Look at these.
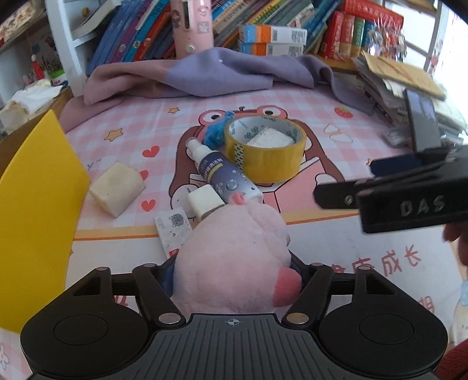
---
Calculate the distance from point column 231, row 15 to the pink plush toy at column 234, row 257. 535mm
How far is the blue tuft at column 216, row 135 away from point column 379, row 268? 243mm
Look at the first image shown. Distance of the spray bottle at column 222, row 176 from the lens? 210mm
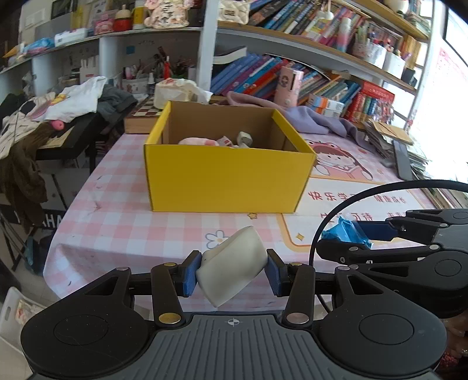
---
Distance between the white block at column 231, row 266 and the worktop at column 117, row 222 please 252mm
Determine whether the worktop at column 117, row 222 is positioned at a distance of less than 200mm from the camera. nope
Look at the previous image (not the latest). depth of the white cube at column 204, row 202 199mm
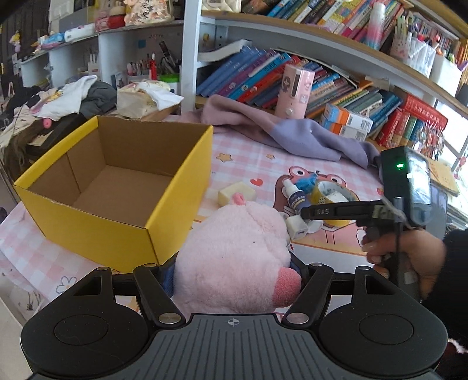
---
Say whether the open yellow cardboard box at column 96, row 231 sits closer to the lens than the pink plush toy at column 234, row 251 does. nope
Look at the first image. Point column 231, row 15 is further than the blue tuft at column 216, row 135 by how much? 104mm
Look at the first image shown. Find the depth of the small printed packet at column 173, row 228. 194mm
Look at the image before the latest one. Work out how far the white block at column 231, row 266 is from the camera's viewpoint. 127mm
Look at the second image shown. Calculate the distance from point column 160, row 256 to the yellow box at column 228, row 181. 140mm
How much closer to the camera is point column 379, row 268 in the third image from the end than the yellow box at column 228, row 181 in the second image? 131mm
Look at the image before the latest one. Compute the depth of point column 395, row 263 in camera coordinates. 101mm
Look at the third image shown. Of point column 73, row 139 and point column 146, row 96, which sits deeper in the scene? point column 146, row 96
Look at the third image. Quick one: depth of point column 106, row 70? 645mm
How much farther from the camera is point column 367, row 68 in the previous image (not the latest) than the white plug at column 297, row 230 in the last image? 351mm
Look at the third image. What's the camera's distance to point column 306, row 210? 256mm
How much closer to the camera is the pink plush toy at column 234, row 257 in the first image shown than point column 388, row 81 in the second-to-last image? 649mm
